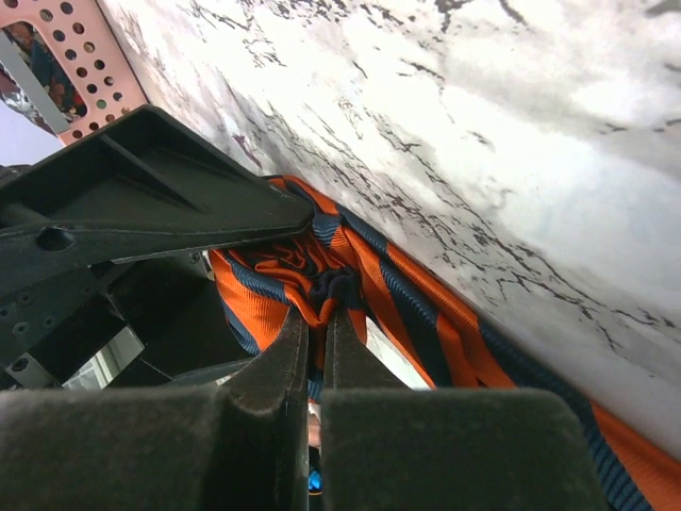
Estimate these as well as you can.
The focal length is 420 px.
Q: I need to know: is the spot at pixel (275, 253) nearer the camera than the spot at pixel (50, 108) is? (Y/N)
A: Y
Q: If you measured straight from the spot at pixel (106, 178) to the spot at pixel (547, 149) with a ruler, what would you get? Reply in plain English.
A: It comes to 149 mm.
Q: Identify the one closer to the camera: the spot at pixel (72, 48) or the spot at pixel (547, 149). Reply in plain English.
A: The spot at pixel (547, 149), it seems.
Q: which is deeper the spot at pixel (128, 134) or the spot at pixel (178, 106)
Reply in plain English.
A: The spot at pixel (178, 106) is deeper.
